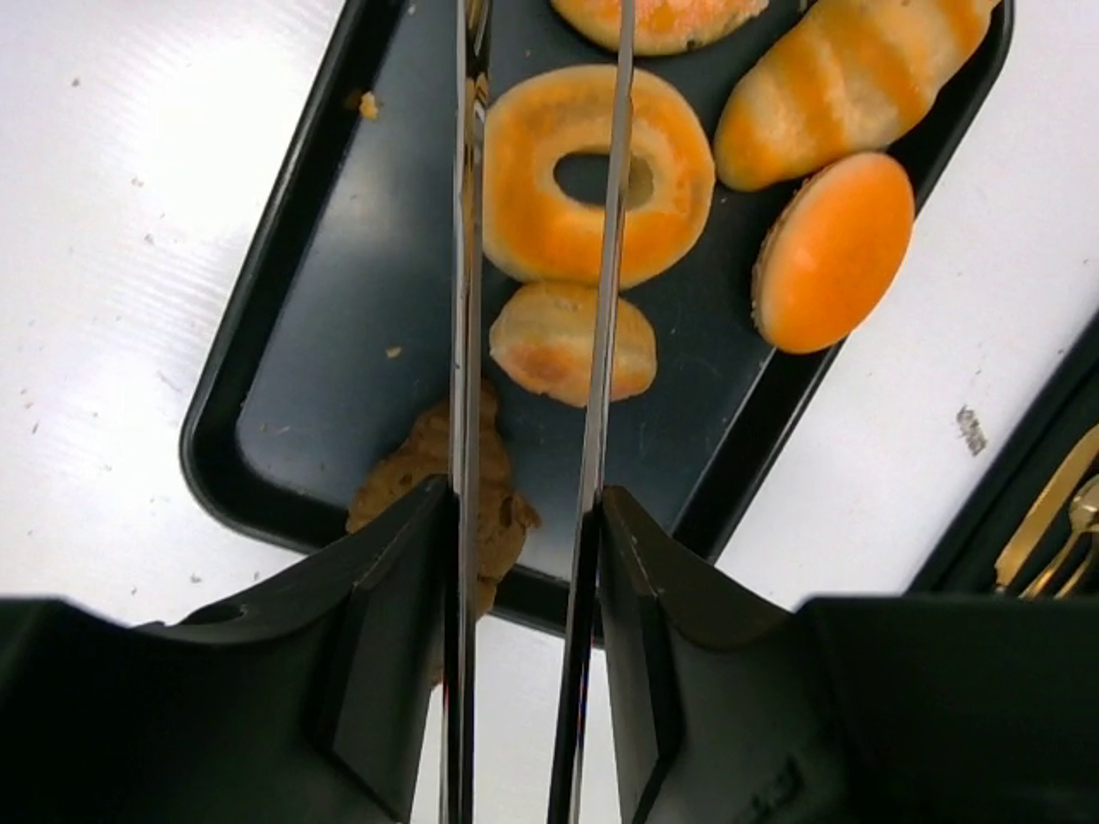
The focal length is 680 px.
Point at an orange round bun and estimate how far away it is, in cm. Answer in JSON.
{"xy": [831, 248], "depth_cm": 26.1}
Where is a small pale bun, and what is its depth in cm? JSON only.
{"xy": [534, 344], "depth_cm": 23.7}
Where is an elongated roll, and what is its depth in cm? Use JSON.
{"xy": [850, 78], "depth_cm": 24.7}
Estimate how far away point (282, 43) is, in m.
0.241
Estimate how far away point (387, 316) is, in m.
0.277
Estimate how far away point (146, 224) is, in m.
0.252
